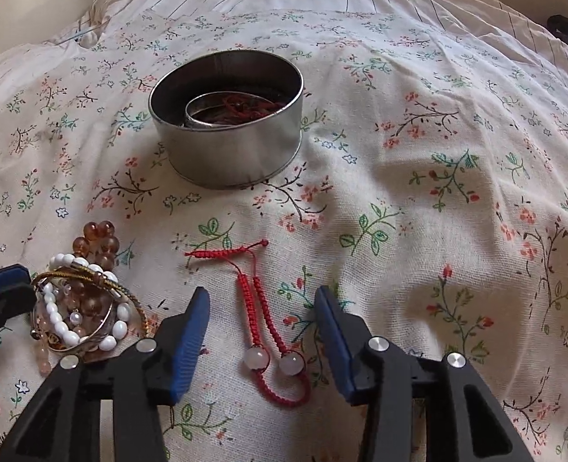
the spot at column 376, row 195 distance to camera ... 14.4 centimeters
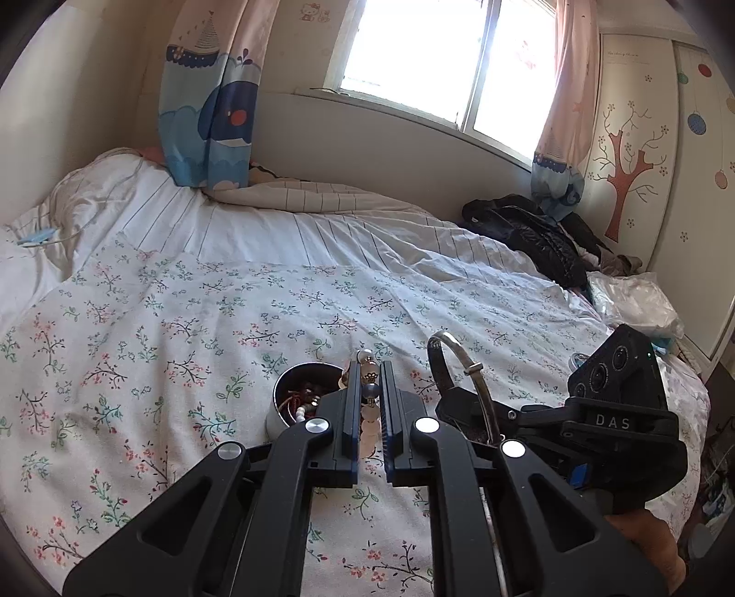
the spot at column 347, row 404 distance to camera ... 9.2 centimeters
